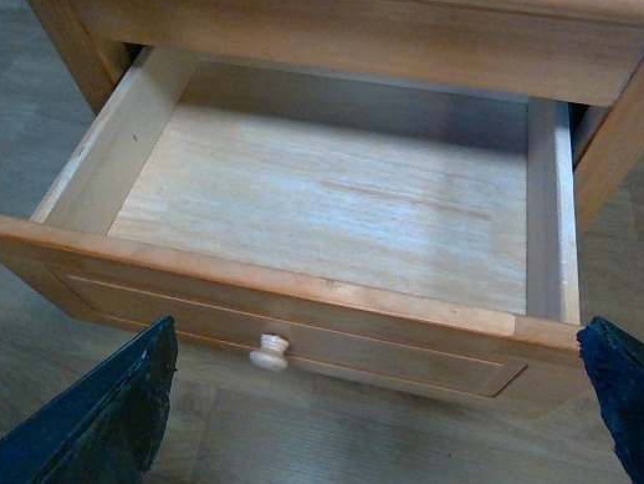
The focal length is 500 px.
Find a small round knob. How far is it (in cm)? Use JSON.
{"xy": [269, 351], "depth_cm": 30.3}
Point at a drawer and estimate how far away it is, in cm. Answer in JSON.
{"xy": [119, 151], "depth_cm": 39.2}
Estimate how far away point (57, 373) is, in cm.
63.6
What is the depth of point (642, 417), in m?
0.082
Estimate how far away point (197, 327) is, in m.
0.338
